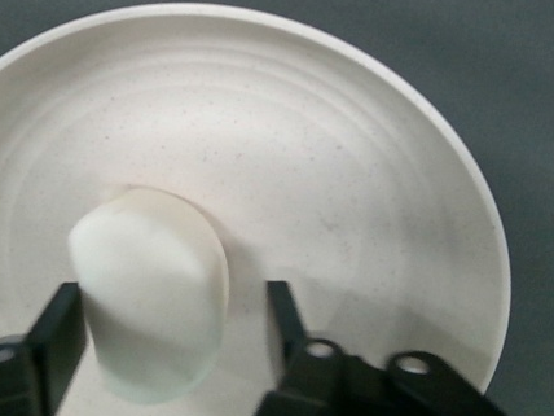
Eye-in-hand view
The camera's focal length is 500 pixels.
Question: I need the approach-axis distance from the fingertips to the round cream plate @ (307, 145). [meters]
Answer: About 0.008 m.

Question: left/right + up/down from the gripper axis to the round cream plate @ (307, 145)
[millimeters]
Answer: Go 44 mm to the right and 59 mm up.

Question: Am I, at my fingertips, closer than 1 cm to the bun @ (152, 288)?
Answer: Nope

